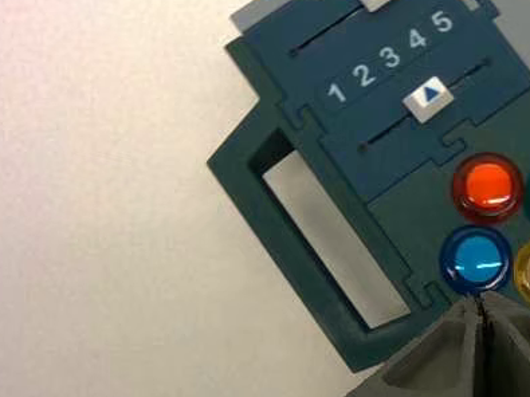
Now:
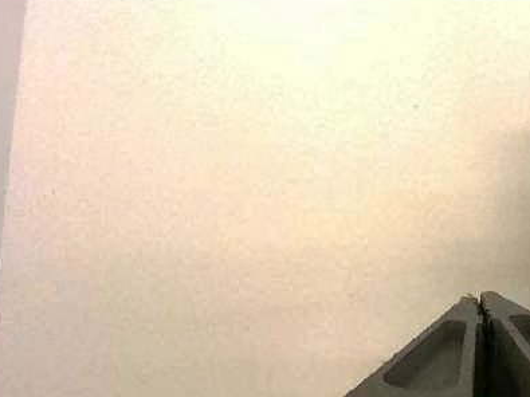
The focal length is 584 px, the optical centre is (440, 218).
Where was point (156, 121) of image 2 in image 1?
[82, 81]
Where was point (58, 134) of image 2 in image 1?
out of view
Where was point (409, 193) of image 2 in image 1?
hidden
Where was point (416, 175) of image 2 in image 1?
hidden
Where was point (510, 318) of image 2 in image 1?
on the gripper
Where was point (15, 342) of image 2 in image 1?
out of view
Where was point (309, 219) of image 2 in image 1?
hidden
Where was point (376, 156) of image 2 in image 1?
hidden
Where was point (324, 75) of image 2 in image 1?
hidden
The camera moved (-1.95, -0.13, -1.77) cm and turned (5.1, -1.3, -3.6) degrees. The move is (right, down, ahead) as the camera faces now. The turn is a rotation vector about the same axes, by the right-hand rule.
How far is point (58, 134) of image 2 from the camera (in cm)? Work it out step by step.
In image 1: out of view, so can't triangulate
Estimated depth ≈ 38.8 cm
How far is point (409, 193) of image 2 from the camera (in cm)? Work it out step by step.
In image 1: hidden, so can't triangulate
Estimated depth ≈ 38.3 cm
